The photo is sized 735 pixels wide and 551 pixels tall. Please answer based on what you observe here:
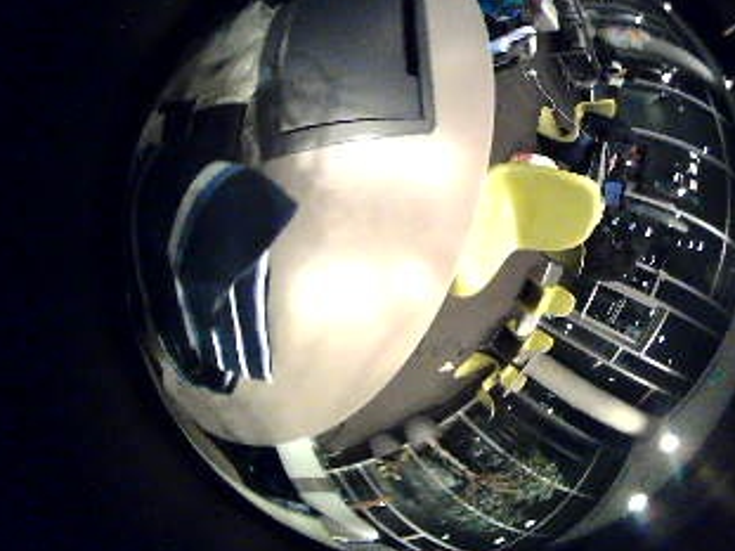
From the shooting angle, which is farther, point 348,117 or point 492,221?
point 492,221

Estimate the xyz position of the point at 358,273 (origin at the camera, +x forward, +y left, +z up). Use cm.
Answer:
(15.9, 0.8, 0.2)

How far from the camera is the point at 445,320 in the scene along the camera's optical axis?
1505mm

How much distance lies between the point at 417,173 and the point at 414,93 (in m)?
0.069

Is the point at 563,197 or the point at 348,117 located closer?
the point at 348,117

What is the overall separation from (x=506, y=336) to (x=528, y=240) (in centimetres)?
248.8

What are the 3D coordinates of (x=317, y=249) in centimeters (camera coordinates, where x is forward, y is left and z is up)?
(13.9, 3.8, 1.8)

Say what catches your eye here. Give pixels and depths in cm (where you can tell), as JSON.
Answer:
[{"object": "dark cloth", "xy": [225, 240]}, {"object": "yellow chair", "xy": [542, 204], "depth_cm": 42.5}]

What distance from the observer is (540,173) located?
32.9 centimetres

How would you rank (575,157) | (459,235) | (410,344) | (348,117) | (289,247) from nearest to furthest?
(348,117), (289,247), (459,235), (410,344), (575,157)

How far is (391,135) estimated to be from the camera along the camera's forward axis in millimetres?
108

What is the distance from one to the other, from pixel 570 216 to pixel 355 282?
2.624 ft

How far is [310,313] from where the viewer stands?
163mm

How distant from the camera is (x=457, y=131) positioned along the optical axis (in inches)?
4.56

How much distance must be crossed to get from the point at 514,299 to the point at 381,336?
2.663 metres

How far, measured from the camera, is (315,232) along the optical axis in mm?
133

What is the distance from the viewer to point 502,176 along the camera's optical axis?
0.454 meters

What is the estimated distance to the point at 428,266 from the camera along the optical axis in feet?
0.591
